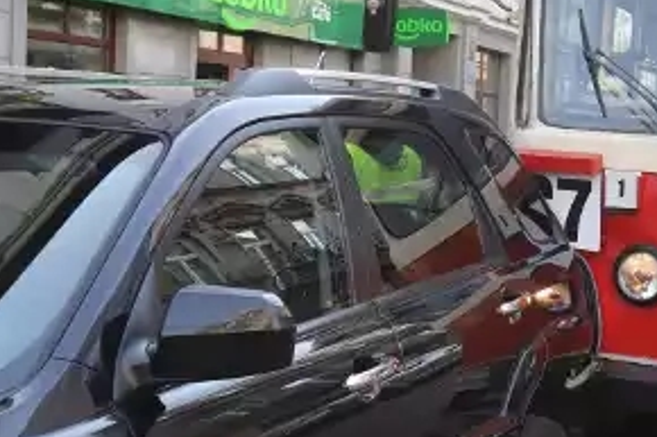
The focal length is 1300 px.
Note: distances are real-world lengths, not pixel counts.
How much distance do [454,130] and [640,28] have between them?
5.10ft

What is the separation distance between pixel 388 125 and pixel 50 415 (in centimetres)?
183

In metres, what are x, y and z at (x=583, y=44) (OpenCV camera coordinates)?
(1.14, -0.78, 5.72)

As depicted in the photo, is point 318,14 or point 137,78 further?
point 318,14

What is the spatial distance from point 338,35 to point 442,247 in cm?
1429

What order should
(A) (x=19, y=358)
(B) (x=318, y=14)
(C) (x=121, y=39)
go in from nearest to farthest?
(A) (x=19, y=358), (C) (x=121, y=39), (B) (x=318, y=14)

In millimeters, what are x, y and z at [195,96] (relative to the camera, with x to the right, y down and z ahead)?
(-333, -309, 3315)

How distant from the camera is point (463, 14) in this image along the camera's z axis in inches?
901

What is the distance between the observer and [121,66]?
1370 cm

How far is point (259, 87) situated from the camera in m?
3.44

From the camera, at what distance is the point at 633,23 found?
5.58 meters

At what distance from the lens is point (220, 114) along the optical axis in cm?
319

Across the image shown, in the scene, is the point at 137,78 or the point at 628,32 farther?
the point at 628,32

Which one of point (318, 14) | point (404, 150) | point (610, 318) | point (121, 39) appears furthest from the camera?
point (318, 14)

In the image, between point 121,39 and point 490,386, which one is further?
point 121,39

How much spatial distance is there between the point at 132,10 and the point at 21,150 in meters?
10.9

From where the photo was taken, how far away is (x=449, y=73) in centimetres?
2342

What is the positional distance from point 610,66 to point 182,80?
251 cm

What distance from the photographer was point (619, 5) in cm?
562

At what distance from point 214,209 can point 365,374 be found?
0.61m

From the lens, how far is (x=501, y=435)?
4.20 m

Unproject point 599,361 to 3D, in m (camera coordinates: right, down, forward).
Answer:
(1.13, 0.60, 5.34)

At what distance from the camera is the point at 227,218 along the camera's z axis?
316 centimetres
